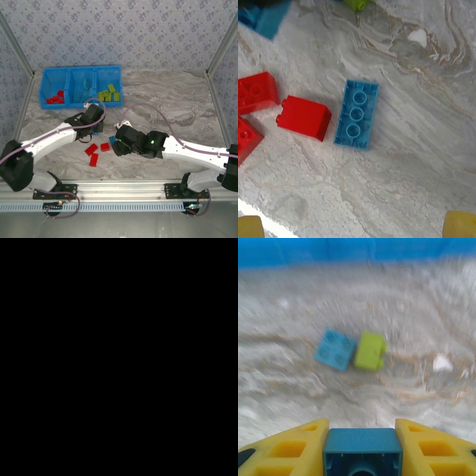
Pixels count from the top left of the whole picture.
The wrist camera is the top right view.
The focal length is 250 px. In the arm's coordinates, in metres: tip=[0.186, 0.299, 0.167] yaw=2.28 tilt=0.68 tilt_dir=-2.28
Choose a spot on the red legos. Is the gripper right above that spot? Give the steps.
Red legos: pixel (242, 95)
Going straight down, the gripper lands at: (371, 202)
Gap right in the image ~ -0.124 m
Gap up in the image ~ 0.105 m
Image right, in the arm's axes = (cos(yaw), sin(yaw)) = (cos(2.28), sin(2.28)) = (-0.651, 0.759)
Image up, in the arm's axes = (-sin(yaw), cos(yaw)) = (-0.759, -0.651)
Move = gap right * image right + gap up * image up = -0.124 * (-0.651, 0.759) + 0.105 * (-0.759, -0.651) = (0.001, -0.162) m
Goal = tip + move = (0.186, 0.299) + (0.001, -0.162) = (0.187, 0.137) m
Length of the move = sqrt(0.001**2 + (-0.162)**2) = 0.162 m
Lined up (within 0.02 m)? 0.162 >= 0.02, so no
